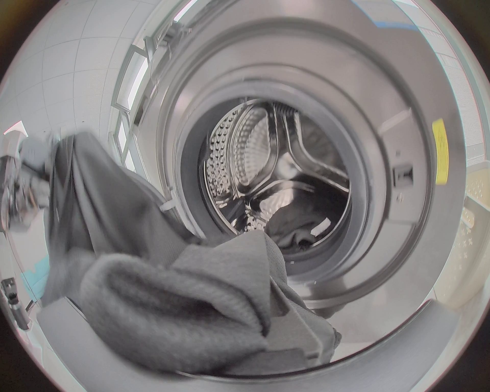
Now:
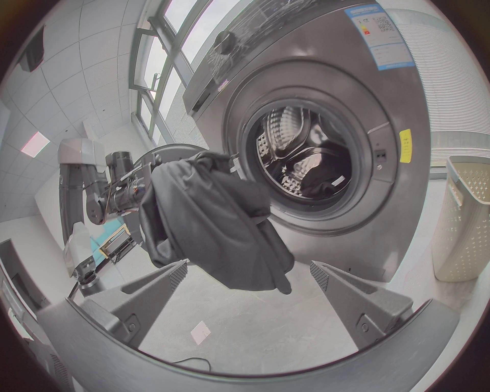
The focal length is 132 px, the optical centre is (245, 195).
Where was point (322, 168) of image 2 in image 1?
[294, 206]
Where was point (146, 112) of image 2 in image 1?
[123, 135]
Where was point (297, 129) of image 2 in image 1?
[264, 158]
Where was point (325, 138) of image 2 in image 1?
[297, 169]
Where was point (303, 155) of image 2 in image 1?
[270, 191]
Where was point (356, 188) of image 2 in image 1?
[357, 239]
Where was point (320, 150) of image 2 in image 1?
[291, 185]
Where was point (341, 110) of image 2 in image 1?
[325, 91]
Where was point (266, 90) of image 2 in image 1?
[205, 83]
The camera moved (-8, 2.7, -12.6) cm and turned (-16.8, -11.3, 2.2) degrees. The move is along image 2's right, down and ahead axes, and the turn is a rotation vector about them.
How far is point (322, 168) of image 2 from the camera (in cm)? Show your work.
In image 1: (294, 206)
Lens distortion: too large to triangulate
Depth by eye ≈ 38.9 cm
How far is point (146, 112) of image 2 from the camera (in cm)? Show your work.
In image 1: (123, 135)
Lens distortion: too large to triangulate
Depth by eye ≈ 206.6 cm
